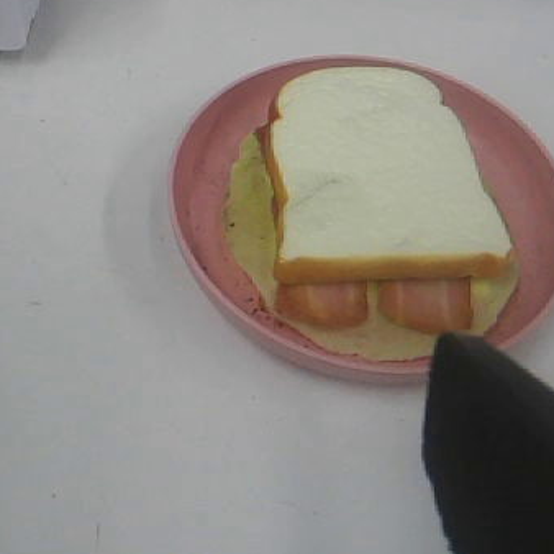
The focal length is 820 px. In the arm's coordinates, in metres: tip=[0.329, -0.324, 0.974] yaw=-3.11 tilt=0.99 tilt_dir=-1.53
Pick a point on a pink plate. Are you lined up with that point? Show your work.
Pink plate: pixel (523, 171)
Spot straight below the gripper: below the picture
Offset right in the picture ≈ 0.185 m
Offset up in the picture ≈ 0.223 m
Picture right, in the arm's axes = (cos(yaw), sin(yaw)) = (cos(-3.11), sin(-3.11)) = (-1.000, -0.032)
Picture up, in the arm's axes = (-sin(yaw), cos(yaw)) = (0.032, -1.000)
Move = offset right × picture right + offset up × picture up = 0.185 × (-1.000, -0.032) + 0.223 × (0.032, -1.000) = (-0.178, -0.229) m
Goal = tip + move = (0.329, -0.324) + (-0.178, -0.229) = (0.151, -0.553) m
Distance to move = √((-0.178)² + (-0.229)²) = 0.290 m
Lined up (within 0.02 m)? 0.290 ≥ 0.02, so no
